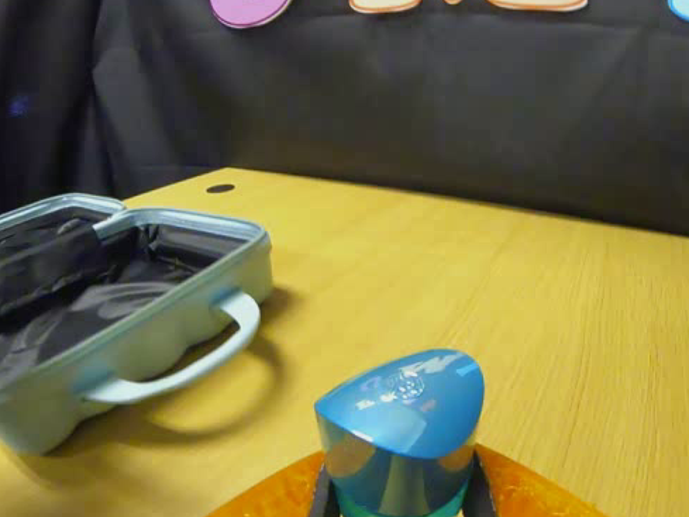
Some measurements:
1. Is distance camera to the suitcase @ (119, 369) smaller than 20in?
Yes
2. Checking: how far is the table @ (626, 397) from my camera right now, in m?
Somewhere near 0.277m.
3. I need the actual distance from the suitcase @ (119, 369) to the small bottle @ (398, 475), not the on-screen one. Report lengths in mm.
approx 277mm
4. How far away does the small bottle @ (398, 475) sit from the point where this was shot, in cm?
Maybe 9.3cm.
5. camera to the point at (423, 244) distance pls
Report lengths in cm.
Somewhere near 57.3cm.
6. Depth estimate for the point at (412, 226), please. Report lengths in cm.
Around 63.5cm.
